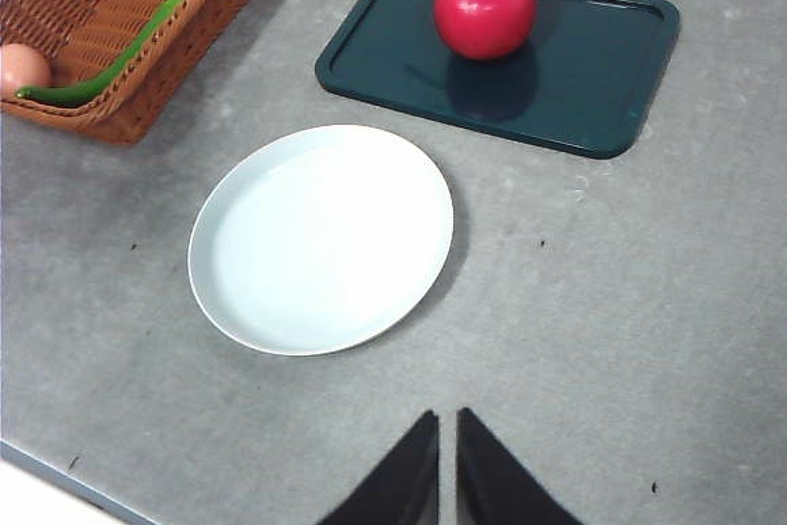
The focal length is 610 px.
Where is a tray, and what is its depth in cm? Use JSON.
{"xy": [584, 75], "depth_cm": 47.0}
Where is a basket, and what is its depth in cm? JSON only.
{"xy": [122, 27], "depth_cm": 57.6}
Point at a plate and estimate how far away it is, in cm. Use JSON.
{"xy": [323, 239], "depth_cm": 43.4}
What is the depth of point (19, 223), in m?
0.48
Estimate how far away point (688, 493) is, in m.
0.33
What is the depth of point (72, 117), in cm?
44.5
